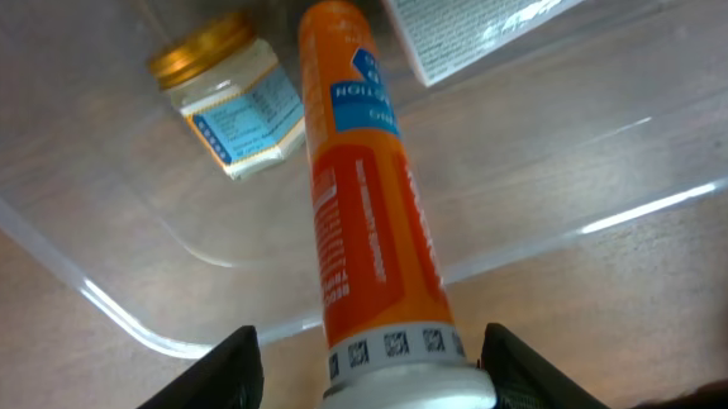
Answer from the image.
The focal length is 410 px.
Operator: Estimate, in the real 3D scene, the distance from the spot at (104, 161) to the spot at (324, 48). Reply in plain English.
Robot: Straight line: 13.1 centimeters.
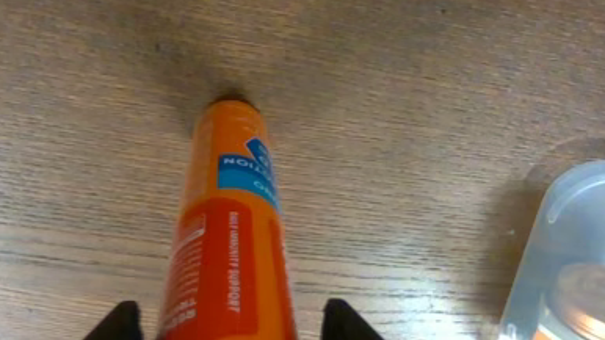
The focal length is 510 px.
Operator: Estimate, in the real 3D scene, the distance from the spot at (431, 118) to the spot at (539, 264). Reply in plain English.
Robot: Straight line: 7.6 centimeters.
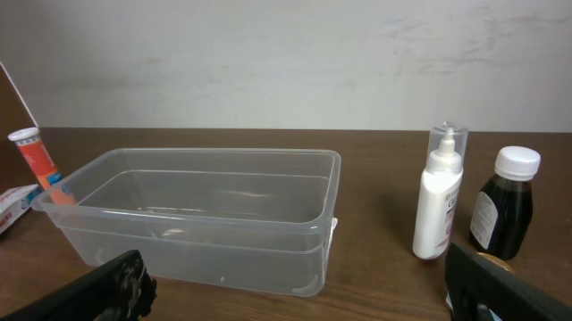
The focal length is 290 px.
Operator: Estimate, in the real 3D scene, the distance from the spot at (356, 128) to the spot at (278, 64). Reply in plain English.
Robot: Straight line: 21.5 centimeters.
